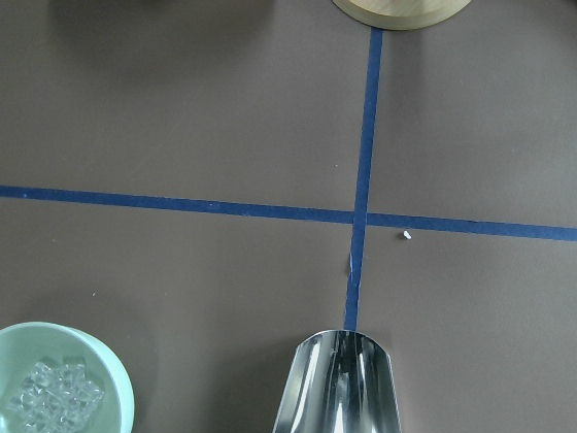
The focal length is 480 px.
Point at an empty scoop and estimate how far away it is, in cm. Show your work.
Position in the image: (336, 422)
Edges: (278, 412), (398, 412)
Apparent span = 398 - 278 = 120 px
True span ~ 8.8 cm
Depth = focal length * true span / apparent span = 480 * 8.8 / 120 = 35.2 cm
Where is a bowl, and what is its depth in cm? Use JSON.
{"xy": [103, 355], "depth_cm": 35.5}
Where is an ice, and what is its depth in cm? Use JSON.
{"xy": [51, 401], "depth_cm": 38.2}
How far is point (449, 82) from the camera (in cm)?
38.6
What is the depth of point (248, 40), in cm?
40.3
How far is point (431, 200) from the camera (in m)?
0.380
